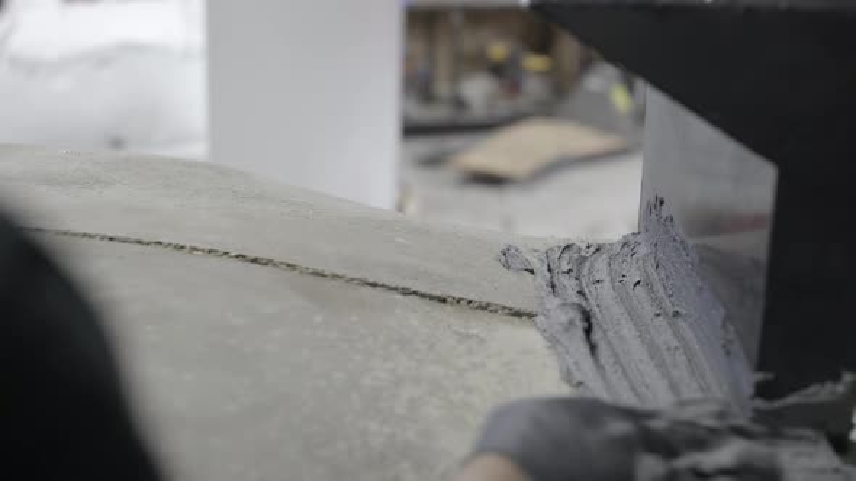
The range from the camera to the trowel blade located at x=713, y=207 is 796 millimeters.
